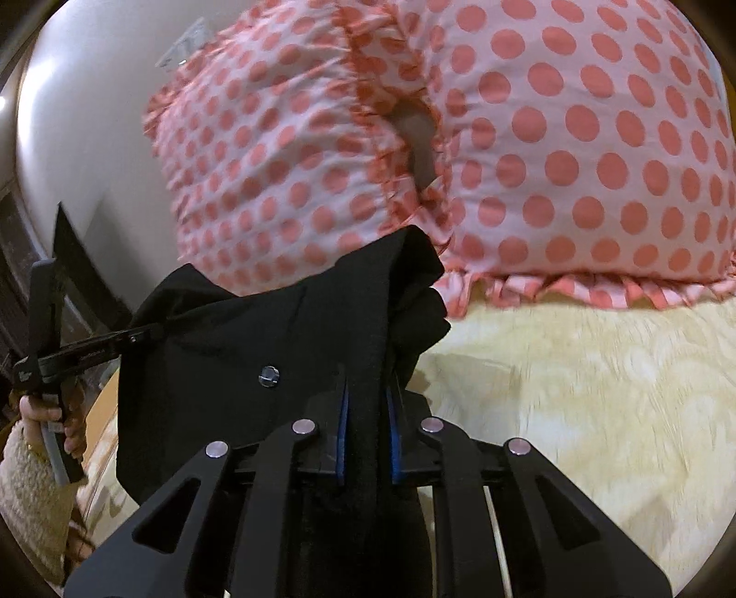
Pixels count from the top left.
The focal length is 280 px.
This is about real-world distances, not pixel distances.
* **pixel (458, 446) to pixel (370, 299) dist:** 7.7 cm.
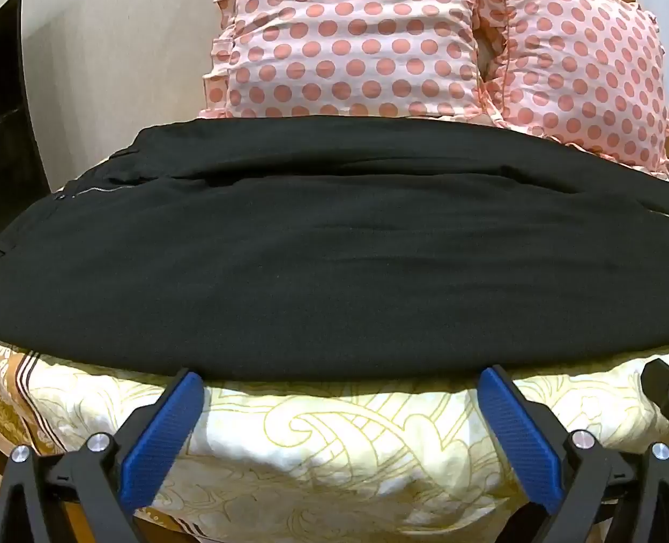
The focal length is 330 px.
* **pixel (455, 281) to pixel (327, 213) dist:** 9.0 cm.
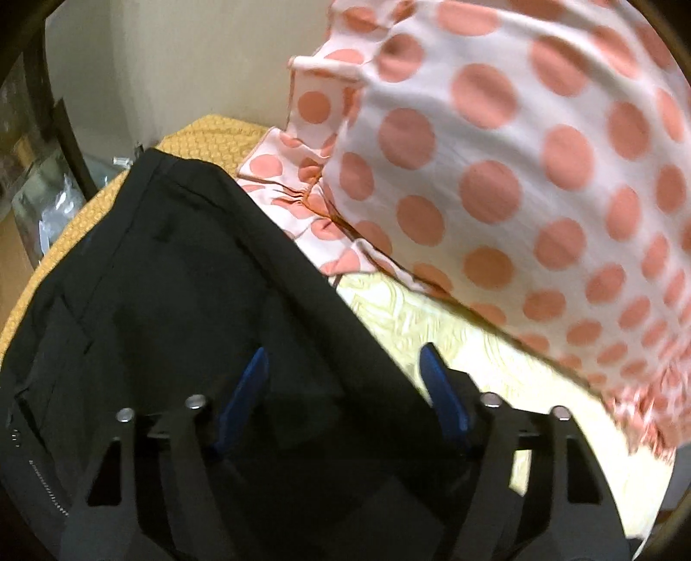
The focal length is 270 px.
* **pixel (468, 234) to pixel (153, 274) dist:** 16.9 cm.
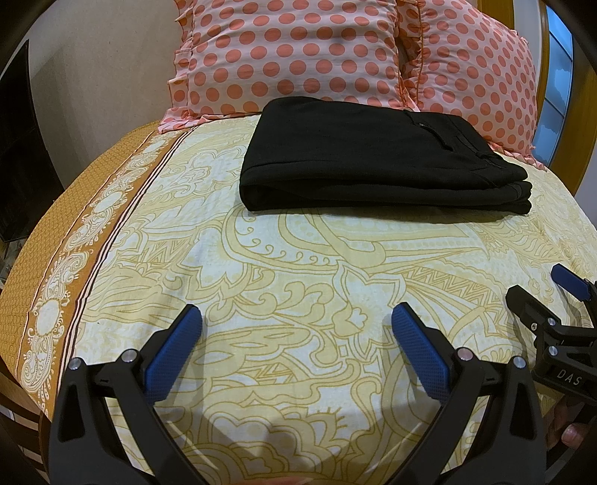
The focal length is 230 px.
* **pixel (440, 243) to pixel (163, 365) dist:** 17.9 cm.
